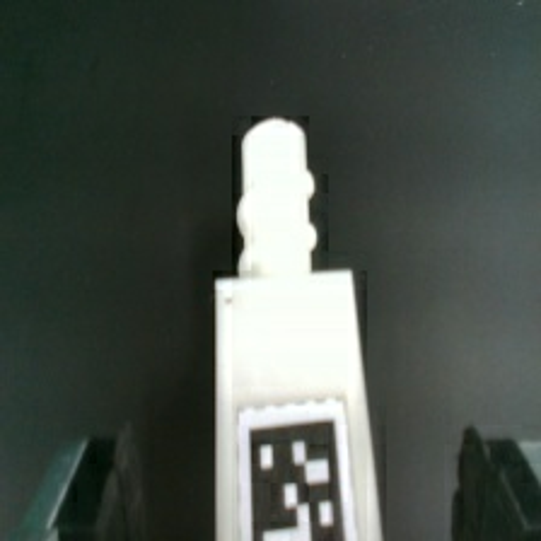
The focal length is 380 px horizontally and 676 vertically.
measured depth of the spot at pixel 213,431:
12.0 cm
direct distance the spot at pixel 291,358–the spot at pixel 245,397:
1.2 cm
distance between the spot at pixel 37,293 and the spot at pixel 213,431:
6.6 cm
distance camera to the spot at pixel 37,293:
12.9 cm
the spot at pixel 498,390 to the spot at pixel 291,358 depth separation:
3.8 cm
nearest pick (the spot at pixel 121,368, the spot at pixel 245,397):
the spot at pixel 245,397
the spot at pixel 211,472 range from camera:
11.7 cm
